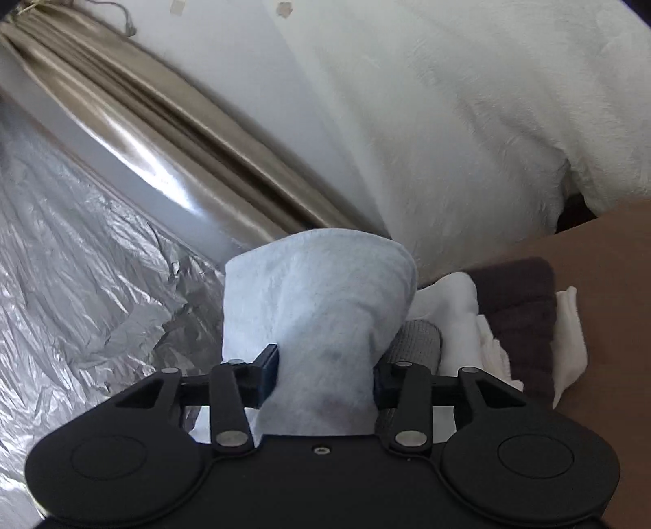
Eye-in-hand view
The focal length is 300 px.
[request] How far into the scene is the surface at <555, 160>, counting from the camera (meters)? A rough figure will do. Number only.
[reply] 0.37
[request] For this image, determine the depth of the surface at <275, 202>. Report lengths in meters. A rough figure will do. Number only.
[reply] 0.85
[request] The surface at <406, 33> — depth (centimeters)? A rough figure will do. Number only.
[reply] 35
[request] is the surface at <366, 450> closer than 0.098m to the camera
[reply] Yes
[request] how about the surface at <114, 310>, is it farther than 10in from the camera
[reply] Yes
